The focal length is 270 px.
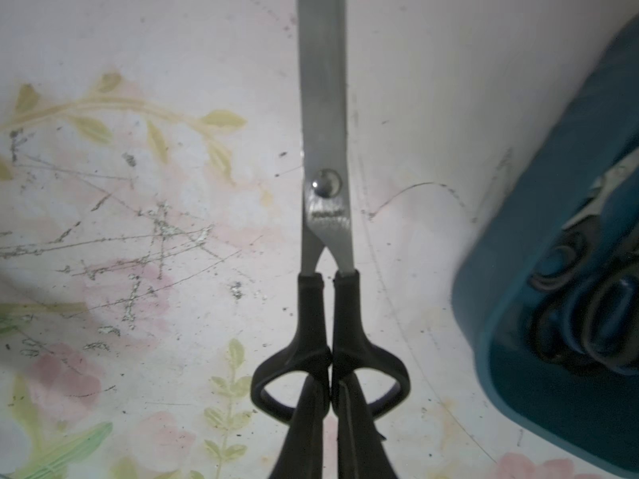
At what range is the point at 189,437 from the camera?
0.243 metres

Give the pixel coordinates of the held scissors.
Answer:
(324,187)

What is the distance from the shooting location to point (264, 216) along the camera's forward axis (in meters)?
0.190

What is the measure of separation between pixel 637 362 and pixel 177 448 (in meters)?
0.357

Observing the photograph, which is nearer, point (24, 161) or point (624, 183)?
point (624, 183)

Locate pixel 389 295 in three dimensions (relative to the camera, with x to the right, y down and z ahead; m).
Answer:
(0.053, 0.039, 0.200)

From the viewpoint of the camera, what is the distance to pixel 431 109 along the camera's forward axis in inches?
6.58

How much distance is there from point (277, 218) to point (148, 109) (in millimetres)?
105

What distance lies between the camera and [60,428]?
24.7 centimetres

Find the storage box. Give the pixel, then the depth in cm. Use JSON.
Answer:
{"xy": [571, 427], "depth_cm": 16.0}

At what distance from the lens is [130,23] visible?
164mm

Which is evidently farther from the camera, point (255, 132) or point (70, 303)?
point (70, 303)

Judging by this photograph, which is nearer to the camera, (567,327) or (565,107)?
(565,107)

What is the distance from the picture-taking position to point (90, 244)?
20.2 centimetres

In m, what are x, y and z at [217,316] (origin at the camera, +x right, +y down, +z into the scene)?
(-0.079, 0.055, 0.212)

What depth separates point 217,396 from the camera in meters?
0.231

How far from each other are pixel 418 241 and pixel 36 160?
269 millimetres

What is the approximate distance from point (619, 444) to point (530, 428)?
74mm

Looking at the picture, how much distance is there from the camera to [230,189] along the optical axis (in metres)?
0.186
